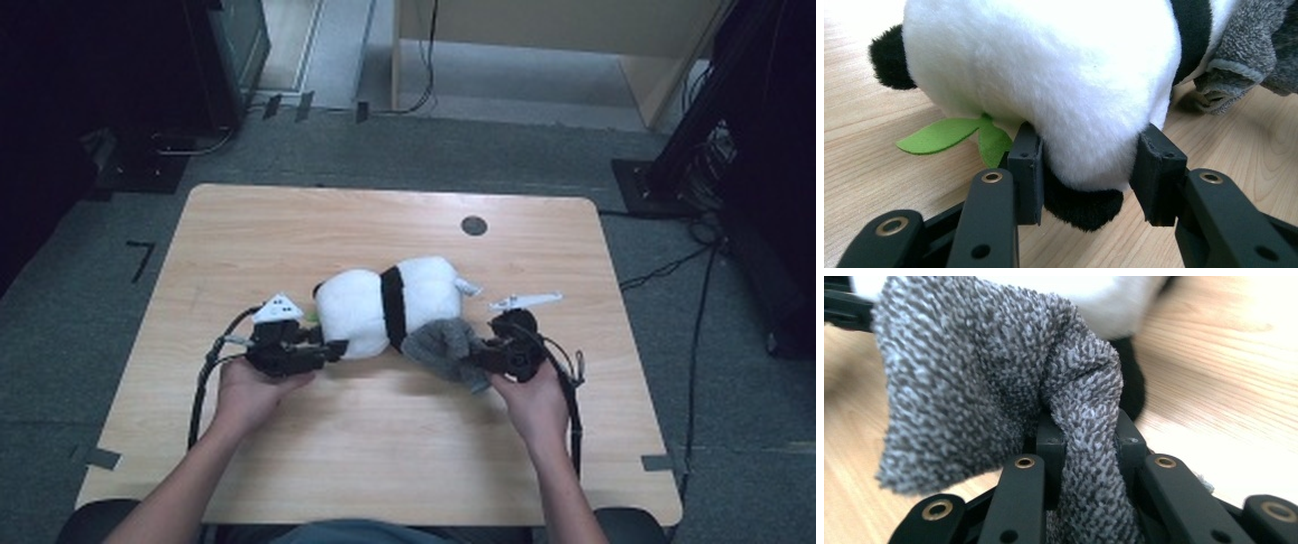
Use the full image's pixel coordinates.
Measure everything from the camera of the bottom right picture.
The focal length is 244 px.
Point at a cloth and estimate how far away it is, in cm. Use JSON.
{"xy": [974, 388], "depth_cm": 7.3}
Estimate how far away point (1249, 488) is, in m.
0.127
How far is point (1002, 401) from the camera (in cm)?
8.5
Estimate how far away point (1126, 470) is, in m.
0.076
